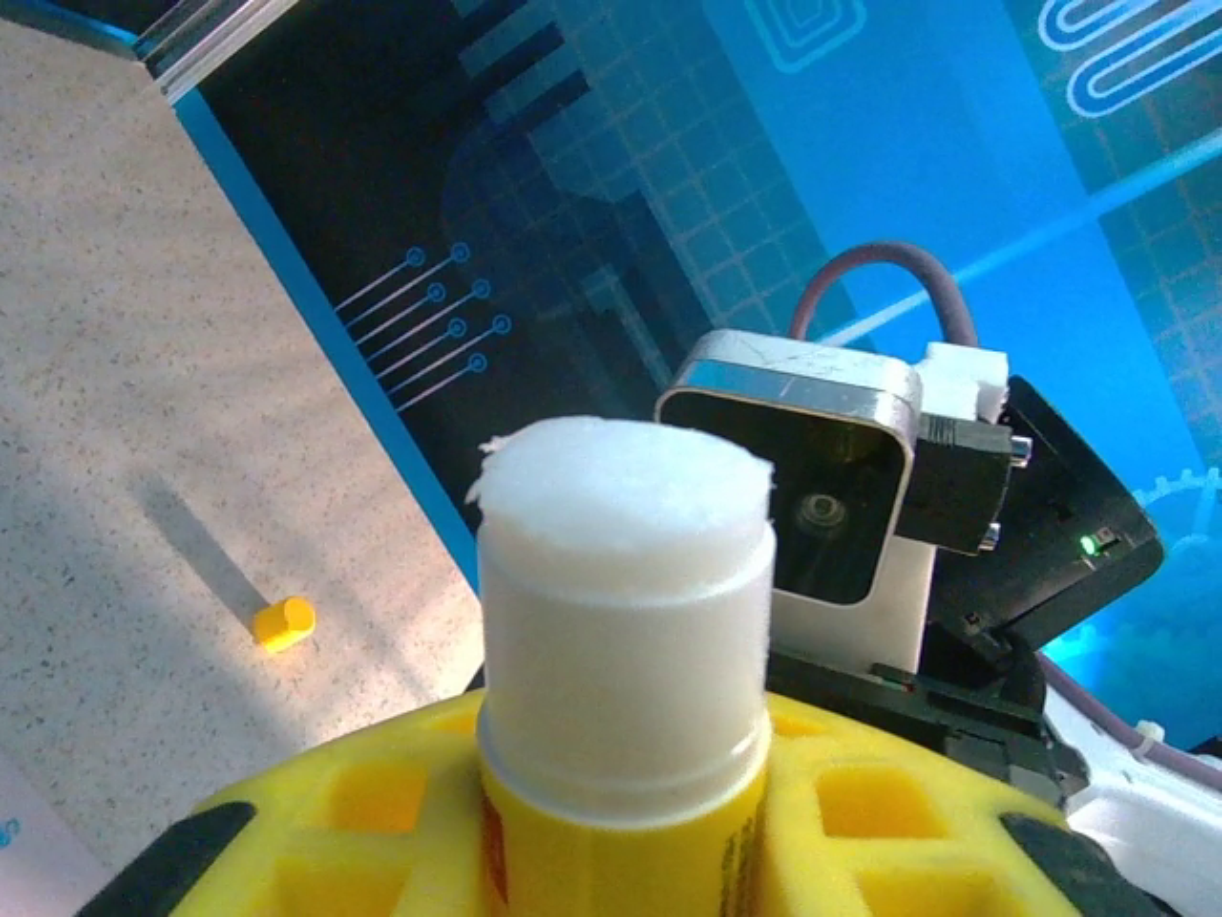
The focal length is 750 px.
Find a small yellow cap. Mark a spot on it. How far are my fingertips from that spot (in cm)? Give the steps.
Where the fingertips would meet: pixel (621, 730), depth ≈ 9.3 cm
Small yellow cap: pixel (283, 621), depth ≈ 42.9 cm
Ahead = object depth - fingertip depth = 42.9 - 9.3 = 33.6 cm
Right of the fingertips ≈ -19.1 cm
Down from the fingertips ≈ 6.1 cm
Distance = sqrt(ahead^2 + right^2 + down^2) = sqrt(33.6^2 + (-19.1)^2 + 6.1^2) = 39.1 cm
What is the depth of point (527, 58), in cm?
62.0
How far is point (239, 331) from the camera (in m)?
0.549
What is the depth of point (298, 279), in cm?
68.3
